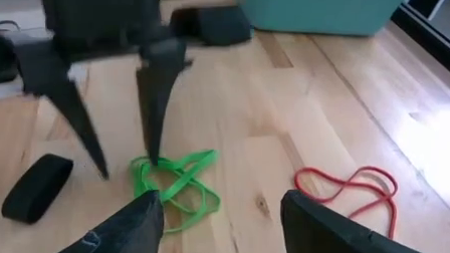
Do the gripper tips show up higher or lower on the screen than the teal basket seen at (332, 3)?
Lower.
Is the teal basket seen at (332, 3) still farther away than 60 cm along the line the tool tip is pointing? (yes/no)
No.
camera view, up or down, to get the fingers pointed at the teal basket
Up.
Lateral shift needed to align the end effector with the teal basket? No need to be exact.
Right by 14 cm.
